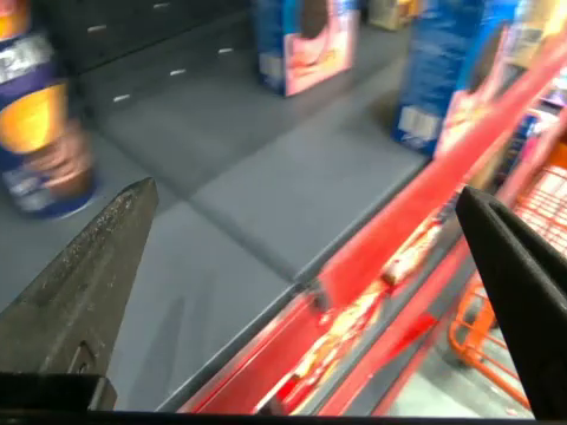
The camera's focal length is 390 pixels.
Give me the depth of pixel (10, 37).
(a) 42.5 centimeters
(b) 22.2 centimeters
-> (b)
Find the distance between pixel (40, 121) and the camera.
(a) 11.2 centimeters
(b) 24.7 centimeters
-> (b)
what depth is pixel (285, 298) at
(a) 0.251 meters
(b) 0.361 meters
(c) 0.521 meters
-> (a)
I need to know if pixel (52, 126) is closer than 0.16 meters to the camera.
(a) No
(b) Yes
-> (a)
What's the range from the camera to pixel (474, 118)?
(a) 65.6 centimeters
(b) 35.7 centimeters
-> (b)
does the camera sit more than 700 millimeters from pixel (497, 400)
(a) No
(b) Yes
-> (b)
